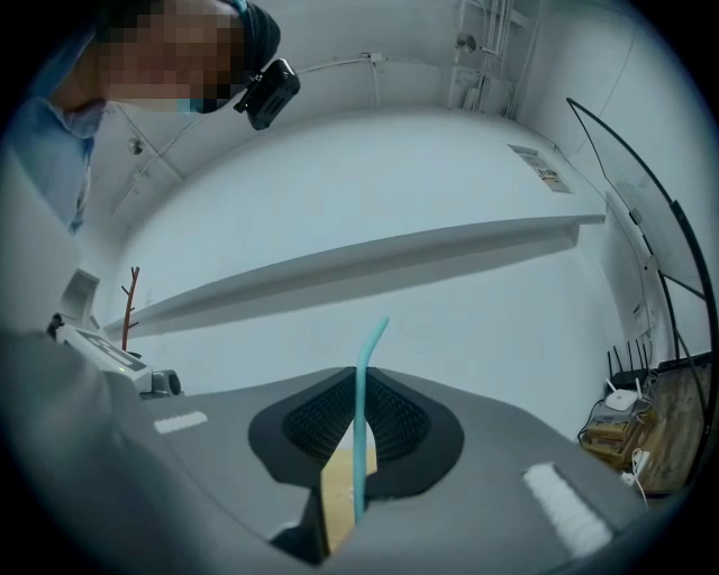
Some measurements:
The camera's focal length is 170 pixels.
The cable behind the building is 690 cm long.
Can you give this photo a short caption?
Gripper's view of a white room
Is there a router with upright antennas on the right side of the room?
Yes, there is.
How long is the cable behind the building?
690 cm
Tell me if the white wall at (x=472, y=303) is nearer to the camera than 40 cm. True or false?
false
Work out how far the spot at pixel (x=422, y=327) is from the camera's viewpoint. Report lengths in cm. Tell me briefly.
Maybe 64.4 cm.
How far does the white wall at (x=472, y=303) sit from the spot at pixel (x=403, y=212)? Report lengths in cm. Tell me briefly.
I'd say 48.5 cm.
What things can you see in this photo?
A bent teal straw-like tube, a grey and black gripper, a person wearing a head-mounted device, a reddish-brown coat stand, a black-framed panel, networking gear and white walls.
